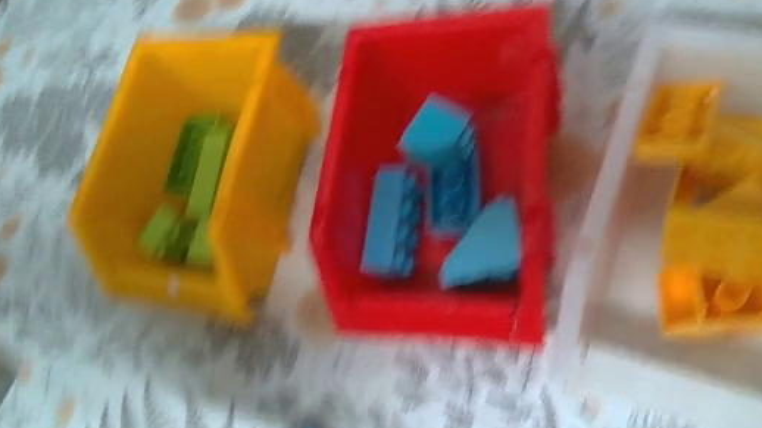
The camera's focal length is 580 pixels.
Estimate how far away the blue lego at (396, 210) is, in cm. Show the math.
Actual span ~ 7.0 cm
Opposite edges: (386, 277), (403, 165)
Span in pixels = sqrt((403 - 386)**2 + (277 - 165)**2) = 113 px
Depth = focal length * actual span / span in pixels = 580 * 7.0 / 113 = 35.9 cm
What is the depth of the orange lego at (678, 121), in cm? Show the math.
Actual span ~ 3.1 cm
Opposite edges: (645, 113), (710, 129)
Span in pixels = sqrt((710 - 645)**2 + (129 - 113)**2) = 67 px
Depth = focal length * actual span / span in pixels = 580 * 3.1 / 67 = 26.8 cm
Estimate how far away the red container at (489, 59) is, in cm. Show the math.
Actual span ~ 17.7 cm
Opposite edges: (424, 334), (447, 17)
Span in pixels = sqrt((447 - 424)**2 + (334 - 17)**2) = 318 px
Depth = focal length * actual span / span in pixels = 580 * 17.7 / 318 = 32.3 cm
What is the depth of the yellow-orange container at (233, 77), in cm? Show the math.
Actual span ~ 18.0 cm
Opposite edges: (159, 302), (231, 36)
Span in pixels = sqrt((231 - 159)**2 + (302 - 36)**2) = 276 px
Depth = focal length * actual span / span in pixels = 580 * 18.0 / 276 = 37.8 cm
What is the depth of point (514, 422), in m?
0.317
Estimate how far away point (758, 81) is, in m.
0.281
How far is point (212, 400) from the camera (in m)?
0.379
